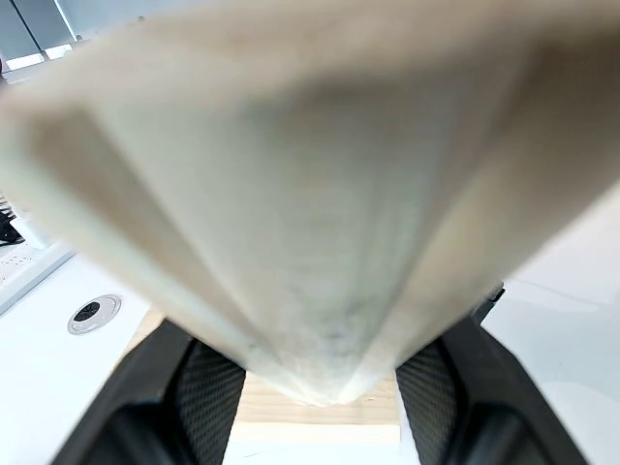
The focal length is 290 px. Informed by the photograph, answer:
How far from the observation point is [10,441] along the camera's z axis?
233mm

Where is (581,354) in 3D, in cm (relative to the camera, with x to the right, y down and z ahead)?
(20.3, 7.6, 22.3)

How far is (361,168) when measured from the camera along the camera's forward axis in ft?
0.127

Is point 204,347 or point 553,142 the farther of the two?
point 204,347

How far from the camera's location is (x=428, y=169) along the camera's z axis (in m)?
0.039

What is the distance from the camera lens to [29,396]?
0.858 feet

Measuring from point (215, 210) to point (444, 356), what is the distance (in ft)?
0.165

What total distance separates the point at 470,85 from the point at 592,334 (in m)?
0.296

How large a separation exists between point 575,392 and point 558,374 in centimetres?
1.5

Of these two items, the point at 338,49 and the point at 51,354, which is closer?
the point at 338,49

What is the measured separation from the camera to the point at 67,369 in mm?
278

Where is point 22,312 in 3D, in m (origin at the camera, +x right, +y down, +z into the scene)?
(-0.351, 0.069, 0.347)

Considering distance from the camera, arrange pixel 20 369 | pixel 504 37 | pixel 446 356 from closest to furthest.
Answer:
pixel 504 37 < pixel 446 356 < pixel 20 369

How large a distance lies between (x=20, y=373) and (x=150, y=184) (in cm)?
37.9

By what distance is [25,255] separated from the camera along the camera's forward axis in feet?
1.355

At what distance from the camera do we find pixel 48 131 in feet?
0.123

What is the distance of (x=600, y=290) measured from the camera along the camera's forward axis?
0.853 feet

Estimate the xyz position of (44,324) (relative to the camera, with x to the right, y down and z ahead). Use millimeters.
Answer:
(-305, 78, 327)

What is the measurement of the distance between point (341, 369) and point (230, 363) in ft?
0.090

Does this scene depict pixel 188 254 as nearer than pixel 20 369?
Yes

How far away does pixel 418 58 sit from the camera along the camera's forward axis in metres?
0.033

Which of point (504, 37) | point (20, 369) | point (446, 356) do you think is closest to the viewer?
point (504, 37)

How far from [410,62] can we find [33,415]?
36.9 cm
